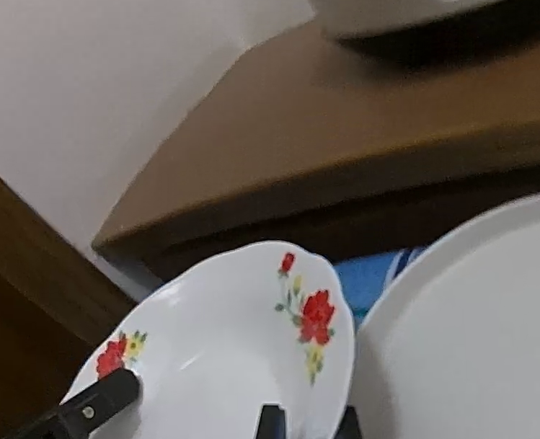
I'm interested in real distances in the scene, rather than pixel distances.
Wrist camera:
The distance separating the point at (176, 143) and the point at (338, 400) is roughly 15.2 inches.
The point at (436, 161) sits 8.2 inches from the camera.
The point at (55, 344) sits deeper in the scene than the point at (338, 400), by 12.3 inches.
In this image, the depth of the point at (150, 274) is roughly 16.9 inches.
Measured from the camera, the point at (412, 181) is 8.7 inches away.
